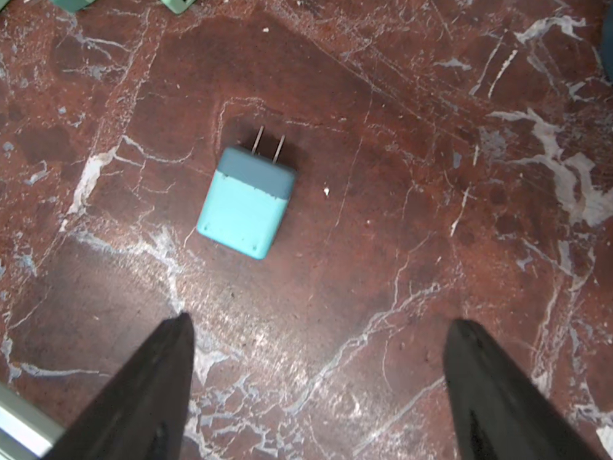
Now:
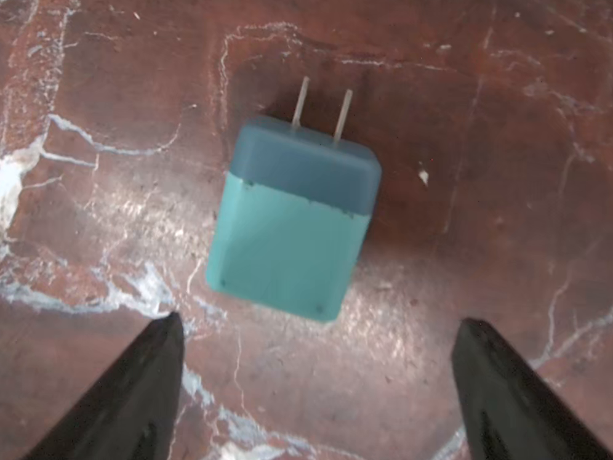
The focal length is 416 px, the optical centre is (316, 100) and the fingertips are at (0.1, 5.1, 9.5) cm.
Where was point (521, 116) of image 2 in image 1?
[383, 162]
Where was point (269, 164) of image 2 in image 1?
[237, 167]
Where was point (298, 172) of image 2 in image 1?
[251, 173]
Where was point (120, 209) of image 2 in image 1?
[153, 192]
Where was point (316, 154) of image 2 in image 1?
[262, 165]
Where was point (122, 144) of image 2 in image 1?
[159, 155]
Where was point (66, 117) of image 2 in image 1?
[131, 137]
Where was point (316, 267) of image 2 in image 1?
[255, 224]
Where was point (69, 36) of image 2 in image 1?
[140, 93]
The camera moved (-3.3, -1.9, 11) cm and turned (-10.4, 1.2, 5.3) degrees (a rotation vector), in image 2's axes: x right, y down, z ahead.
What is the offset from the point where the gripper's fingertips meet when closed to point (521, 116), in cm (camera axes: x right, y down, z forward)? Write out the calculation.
In image 1: (383, 162)
Lens distortion: small
Corrected for the turn = (383, 162) rotated by (10.4, -1.2, -5.3) degrees = (375, 80)
Disparity in x = 375 - 521 = -146 px
Pixels from centre = 375 - 316 = 59 px
Depth = (focal length × move right - pixels from centre × move ahead) / disparity = (416 × (-3.3) - 59 × 11) / (-146) = (-1372.8 - 649) / (-146) = -2021.8 / (-146) = 13.8 cm
Right of the camera = (x - centre x) × depth / focal length = (521 - 316) × 13.8 / 416 = 6.8 cm
Down from the camera = (y - centre y) × depth / focal length = (116 - 100) × 13.8 / 416 = 0.5 cm
From the fingertips = (right, down, depth) - fingertips = (6.8, 0.5, 13.8) - (0.1, 5.1, 9.5) = (6.7, -4.6, 4.3) cm
Between the fingers? no
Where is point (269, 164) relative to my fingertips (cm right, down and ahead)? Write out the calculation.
In image 1: (237, 167)
Lens distortion: small
Corrected for the turn = (237, 167) rotated by (10.4, -1.2, -5.3) degrees = (232, 98)
Disparity in y = 98 - 164 = -66 px
Pixels from centre = 98 - 100 = -2 px
Depth = (focal length × move down - pixels from centre × move ahead) / disparity = (416 × (-1.9) - (-2) × 11) / (-66) = (-790.4 - (-22)) / (-66) = -768.4 / (-66) = 11.6 cm
Right of the camera = (x - centre x) × depth / focal length = (269 - 316) × 11.6 / 416 = -1.3 cm
Down from the camera = (y - centre y) × depth / focal length = (164 - 100) × 11.6 / 416 = 1.8 cm
From the fingertips = (right, down, depth) - fingertips = (-1.3, 1.8, 11.6) - (0.1, 5.1, 9.5) = (-1.4, -3.3, 2.1) cm
Between the fingers? no
